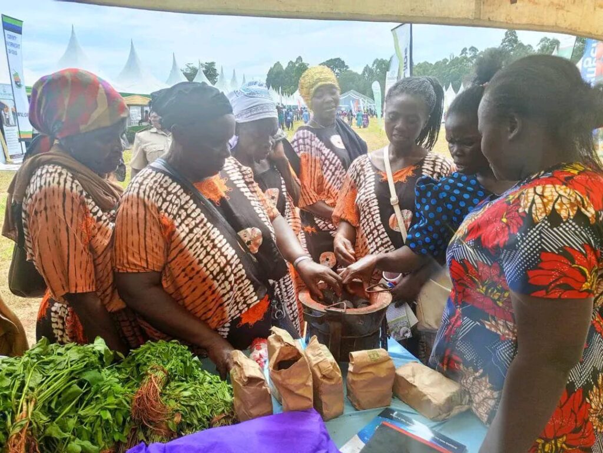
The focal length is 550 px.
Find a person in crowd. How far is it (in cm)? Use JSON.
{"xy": [204, 236], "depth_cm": 162.6}
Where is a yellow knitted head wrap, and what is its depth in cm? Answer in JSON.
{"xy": [315, 81], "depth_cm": 244.7}
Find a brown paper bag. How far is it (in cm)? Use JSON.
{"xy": [325, 380], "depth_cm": 139.9}
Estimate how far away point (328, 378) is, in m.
1.403
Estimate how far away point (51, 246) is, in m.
1.442
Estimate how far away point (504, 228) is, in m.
1.108
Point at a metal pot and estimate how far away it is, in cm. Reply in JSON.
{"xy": [347, 321], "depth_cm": 150.7}
